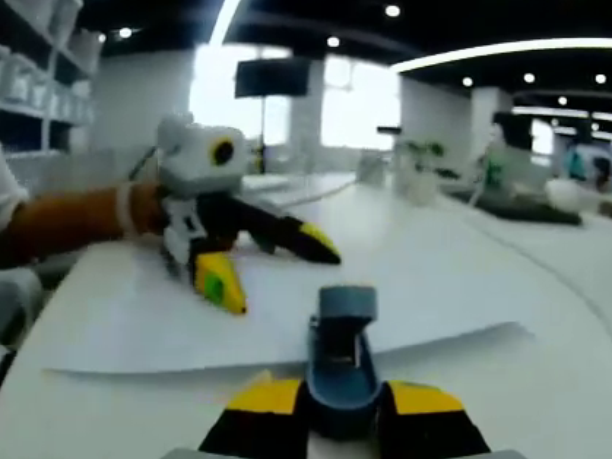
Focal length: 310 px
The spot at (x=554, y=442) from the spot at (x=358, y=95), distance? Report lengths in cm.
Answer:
Close to 539.6 centimeters.
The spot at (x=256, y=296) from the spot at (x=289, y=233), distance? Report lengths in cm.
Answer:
Close to 7.9 centimeters.
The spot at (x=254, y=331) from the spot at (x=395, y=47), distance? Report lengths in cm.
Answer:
Close to 504.3 centimeters.
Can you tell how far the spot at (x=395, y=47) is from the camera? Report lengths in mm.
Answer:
The camera is 4077 millimeters from the spot at (x=395, y=47).
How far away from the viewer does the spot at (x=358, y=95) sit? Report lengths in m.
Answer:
It's about 4.866 meters away.
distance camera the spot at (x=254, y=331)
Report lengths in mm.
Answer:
I'd estimate 176 millimeters.
